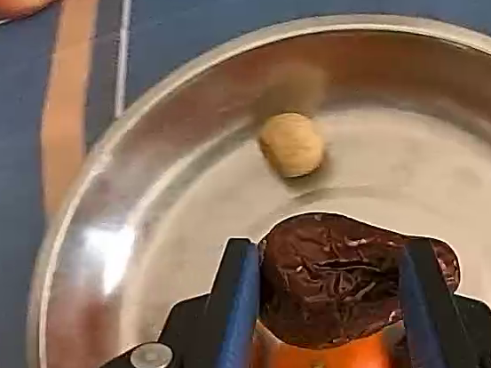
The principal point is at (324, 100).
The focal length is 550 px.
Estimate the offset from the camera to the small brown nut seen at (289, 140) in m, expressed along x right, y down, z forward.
(-0.013, 0.010, 0.206)
